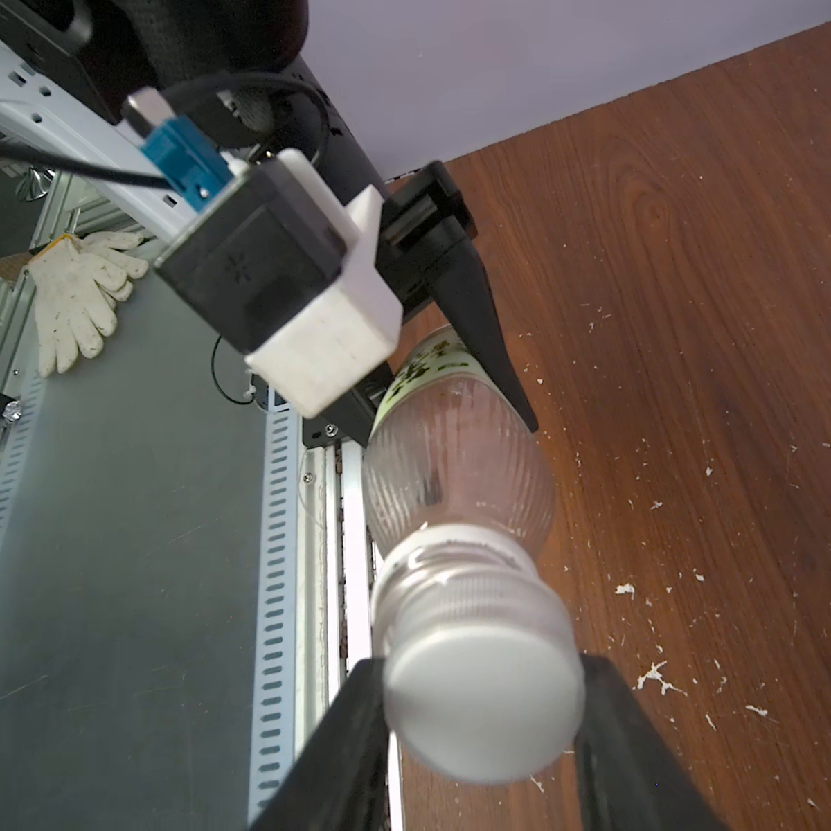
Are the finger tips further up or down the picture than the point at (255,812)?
The finger tips are further up in the picture.

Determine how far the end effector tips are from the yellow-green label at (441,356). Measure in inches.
My estimate: 4.2 inches.

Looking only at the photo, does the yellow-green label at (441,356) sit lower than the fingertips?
No.

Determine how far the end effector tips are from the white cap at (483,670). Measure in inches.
My estimate: 0.6 inches.

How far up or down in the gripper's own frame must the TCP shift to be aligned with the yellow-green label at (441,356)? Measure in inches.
Move the gripper 1.2 inches up.

